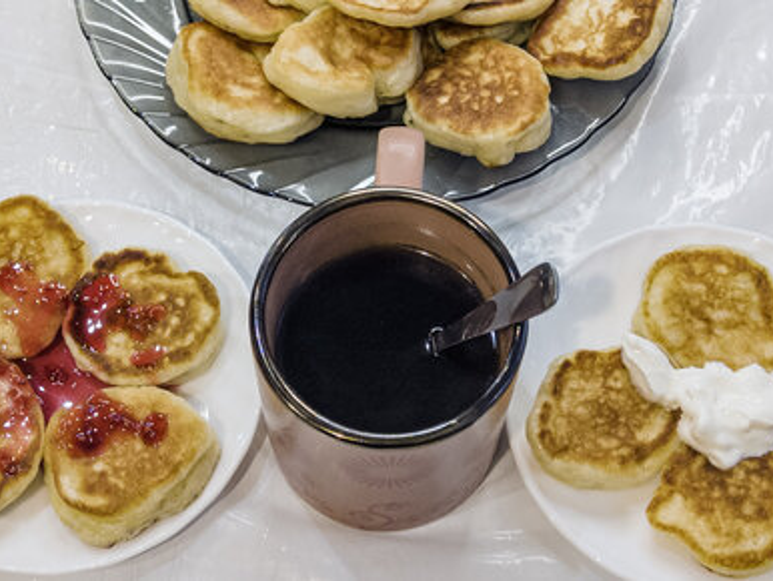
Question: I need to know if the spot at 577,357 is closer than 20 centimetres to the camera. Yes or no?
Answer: No

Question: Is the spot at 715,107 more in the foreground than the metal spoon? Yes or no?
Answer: No

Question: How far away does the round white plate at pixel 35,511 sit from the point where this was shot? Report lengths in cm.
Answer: Roughly 58.3 centimetres

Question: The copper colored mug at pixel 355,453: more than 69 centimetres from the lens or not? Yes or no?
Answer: No

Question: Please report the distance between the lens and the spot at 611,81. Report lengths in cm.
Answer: Roughly 65.3 centimetres

